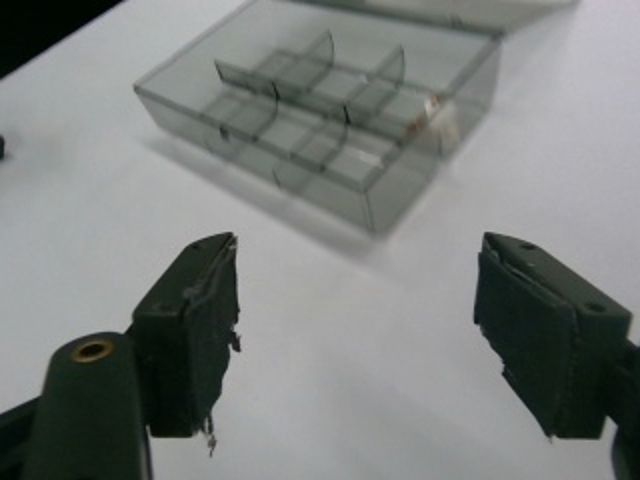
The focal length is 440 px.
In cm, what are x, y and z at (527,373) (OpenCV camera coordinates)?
(3.9, 2.5, 8.2)

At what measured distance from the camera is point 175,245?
24.7 cm

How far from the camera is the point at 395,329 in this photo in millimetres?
188

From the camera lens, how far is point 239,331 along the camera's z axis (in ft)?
0.673

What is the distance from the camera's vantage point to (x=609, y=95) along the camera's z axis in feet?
0.788

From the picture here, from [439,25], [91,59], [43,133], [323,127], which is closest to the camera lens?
[439,25]

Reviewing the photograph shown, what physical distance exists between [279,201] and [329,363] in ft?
0.331

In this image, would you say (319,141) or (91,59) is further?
(91,59)

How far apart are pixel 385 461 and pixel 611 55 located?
265 mm

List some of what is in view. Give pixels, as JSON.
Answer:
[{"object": "box", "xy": [329, 101]}]

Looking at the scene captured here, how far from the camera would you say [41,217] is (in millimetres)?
290

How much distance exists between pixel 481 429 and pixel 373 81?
0.193 meters

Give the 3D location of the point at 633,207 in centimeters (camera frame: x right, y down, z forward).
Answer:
(14.3, -1.5, 19.7)

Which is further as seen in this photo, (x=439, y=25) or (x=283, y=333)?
(x=439, y=25)

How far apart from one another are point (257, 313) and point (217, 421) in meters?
0.051

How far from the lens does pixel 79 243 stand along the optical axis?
0.266m

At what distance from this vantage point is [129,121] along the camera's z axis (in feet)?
1.106

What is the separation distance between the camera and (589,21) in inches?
11.15
